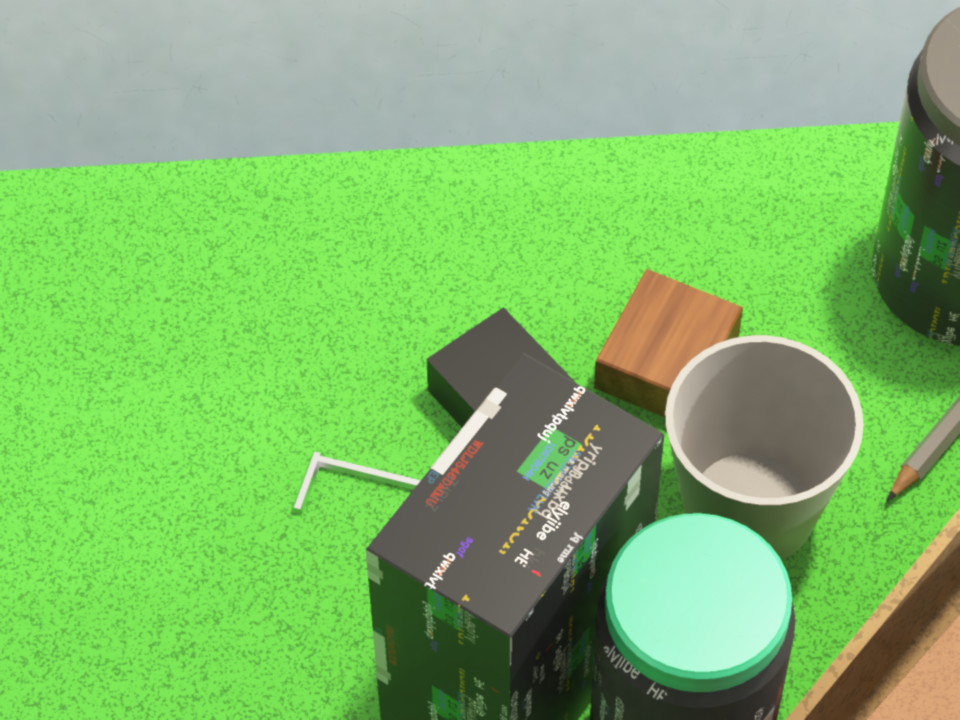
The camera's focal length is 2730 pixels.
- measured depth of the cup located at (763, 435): 46.3 inches.
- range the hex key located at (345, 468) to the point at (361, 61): 19.2 inches.
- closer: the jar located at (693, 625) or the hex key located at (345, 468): The jar.
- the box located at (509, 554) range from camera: 38.7 inches.
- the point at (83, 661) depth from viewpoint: 44.8 inches.
